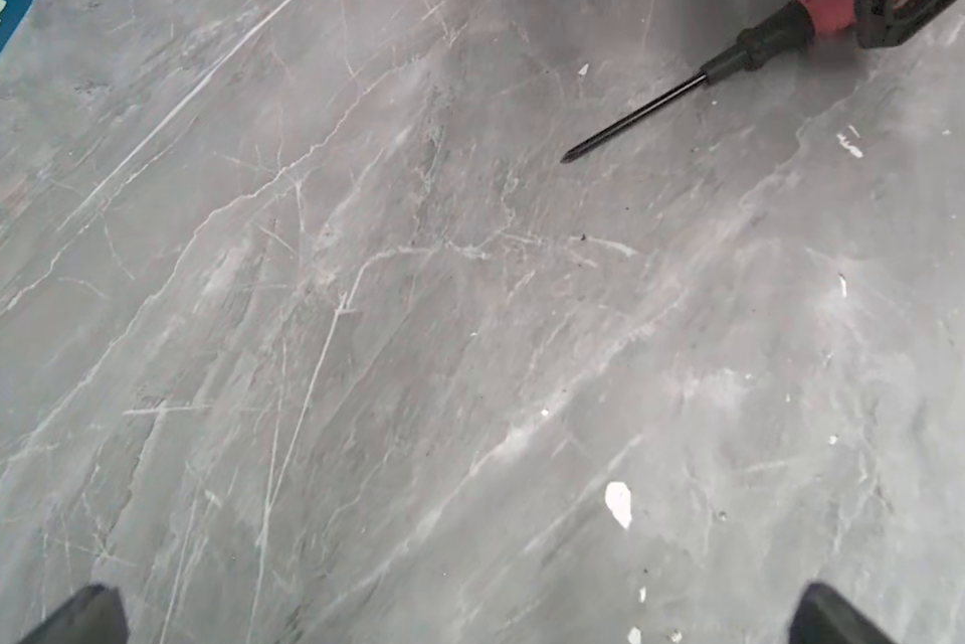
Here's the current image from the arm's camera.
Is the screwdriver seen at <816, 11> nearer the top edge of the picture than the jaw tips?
yes
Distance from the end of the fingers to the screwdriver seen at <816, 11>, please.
~9.9 inches
